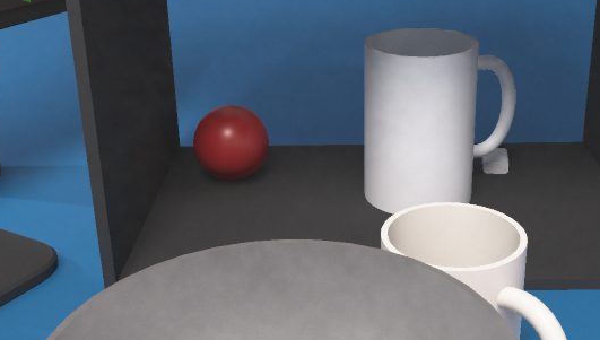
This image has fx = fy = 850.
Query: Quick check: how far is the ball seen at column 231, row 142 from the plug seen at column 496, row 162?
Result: Somewhere around 20.0 centimetres.
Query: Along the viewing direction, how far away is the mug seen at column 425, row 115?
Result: About 55.2 centimetres.
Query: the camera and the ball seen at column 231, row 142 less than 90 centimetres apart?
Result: Yes.
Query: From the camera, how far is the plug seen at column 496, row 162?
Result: Close to 64.0 centimetres.
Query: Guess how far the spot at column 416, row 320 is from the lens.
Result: It's roughly 36.1 centimetres from the lens.
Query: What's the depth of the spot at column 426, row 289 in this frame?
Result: Roughly 35.2 centimetres.
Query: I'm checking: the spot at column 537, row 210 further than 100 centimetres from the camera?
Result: No.
